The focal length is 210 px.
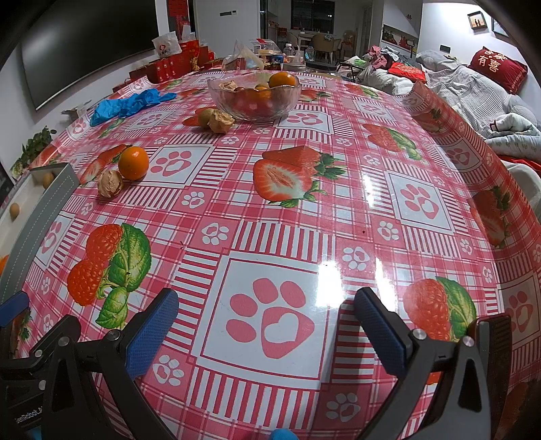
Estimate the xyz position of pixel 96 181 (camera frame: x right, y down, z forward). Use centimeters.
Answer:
(-20.7, -6.2, 18.8)

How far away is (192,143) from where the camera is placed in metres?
0.21

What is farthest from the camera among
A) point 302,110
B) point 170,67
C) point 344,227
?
point 170,67

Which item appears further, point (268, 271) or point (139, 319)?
point (268, 271)

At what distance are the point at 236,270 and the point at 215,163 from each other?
0.11 metres

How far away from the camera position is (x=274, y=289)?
118 mm

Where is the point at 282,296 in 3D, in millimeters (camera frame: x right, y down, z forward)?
(10, 37, 115)

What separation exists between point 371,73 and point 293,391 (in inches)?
104.09

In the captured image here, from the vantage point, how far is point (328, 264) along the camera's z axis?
0.13m

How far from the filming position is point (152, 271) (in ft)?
0.40

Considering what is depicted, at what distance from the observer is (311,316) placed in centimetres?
10.7

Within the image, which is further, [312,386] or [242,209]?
[242,209]

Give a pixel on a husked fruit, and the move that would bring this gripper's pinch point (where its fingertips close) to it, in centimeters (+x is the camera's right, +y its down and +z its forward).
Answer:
(220, 121), offset (-5.0, -15.9, 7.6)

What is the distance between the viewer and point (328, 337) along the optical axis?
3.93 inches

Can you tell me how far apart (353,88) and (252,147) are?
0.38m

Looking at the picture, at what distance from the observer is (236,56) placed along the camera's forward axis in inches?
22.31

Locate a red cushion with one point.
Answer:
[497,69]

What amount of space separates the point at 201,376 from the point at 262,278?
0.222 ft

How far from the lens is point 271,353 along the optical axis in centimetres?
9.6
